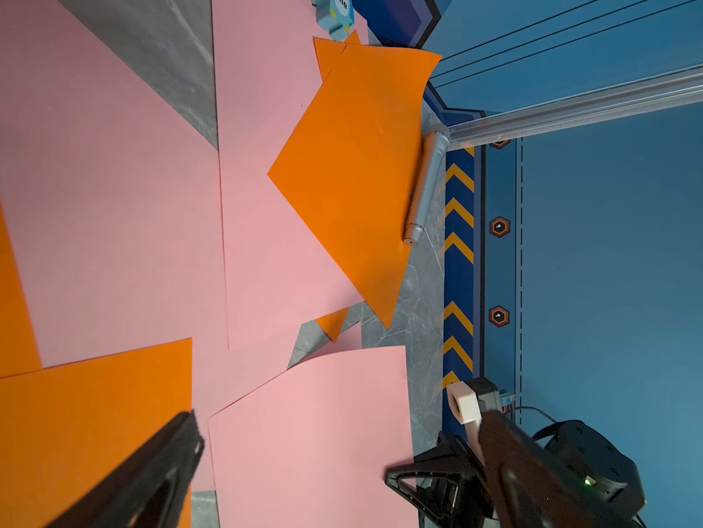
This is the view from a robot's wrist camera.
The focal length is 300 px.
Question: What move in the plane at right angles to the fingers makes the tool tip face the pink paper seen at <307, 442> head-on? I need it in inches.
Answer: Left 1.4 inches; down 8.1 inches

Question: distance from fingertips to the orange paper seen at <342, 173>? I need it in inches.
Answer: Roughly 11.6 inches

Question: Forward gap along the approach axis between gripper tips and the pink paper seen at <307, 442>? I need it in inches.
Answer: Roughly 5.1 inches

